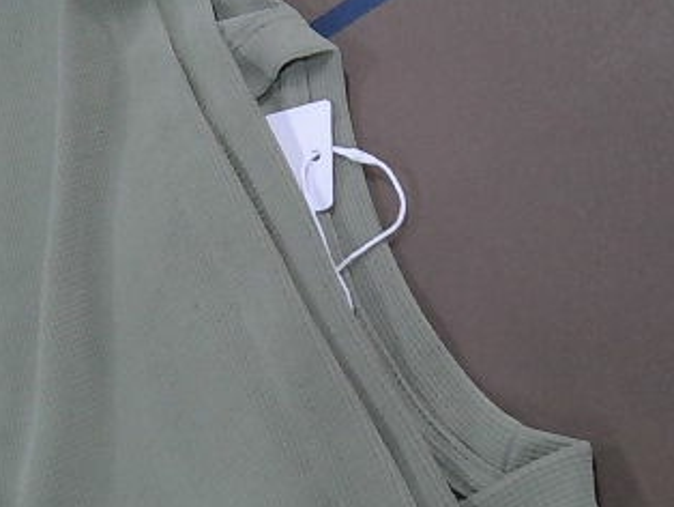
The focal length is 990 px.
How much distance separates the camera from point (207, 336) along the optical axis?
333 mm

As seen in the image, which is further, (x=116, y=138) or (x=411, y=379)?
(x=116, y=138)

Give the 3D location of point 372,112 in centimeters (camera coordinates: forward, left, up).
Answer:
(33.3, -1.2, 4.7)

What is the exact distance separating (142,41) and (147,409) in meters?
0.148

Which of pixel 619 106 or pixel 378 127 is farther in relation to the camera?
pixel 378 127

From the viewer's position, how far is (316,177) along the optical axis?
33.3 centimetres

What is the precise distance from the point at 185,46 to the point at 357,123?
0.279ft

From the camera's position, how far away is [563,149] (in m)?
0.296

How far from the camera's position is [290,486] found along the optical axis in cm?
30.0

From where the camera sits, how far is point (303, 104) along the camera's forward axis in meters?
0.345

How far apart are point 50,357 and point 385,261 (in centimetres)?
13.3

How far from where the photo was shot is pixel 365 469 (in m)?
0.289

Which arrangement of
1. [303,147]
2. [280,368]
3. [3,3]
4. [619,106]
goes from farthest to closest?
[3,3] > [303,147] > [280,368] > [619,106]

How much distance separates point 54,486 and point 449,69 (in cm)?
19.5

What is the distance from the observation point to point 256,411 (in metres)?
0.314

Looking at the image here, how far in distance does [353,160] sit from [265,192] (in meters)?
0.033

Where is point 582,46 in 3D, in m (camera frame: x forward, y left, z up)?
(0.303, -0.074, 0.062)

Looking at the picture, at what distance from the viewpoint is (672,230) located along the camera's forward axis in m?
0.274

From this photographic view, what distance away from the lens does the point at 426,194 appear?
314 millimetres

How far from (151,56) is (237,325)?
122mm

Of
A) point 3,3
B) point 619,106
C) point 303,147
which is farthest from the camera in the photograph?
point 3,3

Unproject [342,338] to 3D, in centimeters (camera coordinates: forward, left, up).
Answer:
(30.7, -0.2, -2.6)
